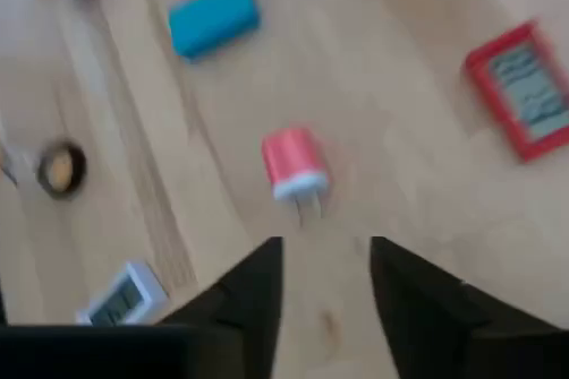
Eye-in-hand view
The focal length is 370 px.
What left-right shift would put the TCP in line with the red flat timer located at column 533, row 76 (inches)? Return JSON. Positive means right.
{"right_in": 4.1}
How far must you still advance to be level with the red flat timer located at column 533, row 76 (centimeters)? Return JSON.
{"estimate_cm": 8.6}
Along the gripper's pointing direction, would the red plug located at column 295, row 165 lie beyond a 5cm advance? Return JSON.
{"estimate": true}
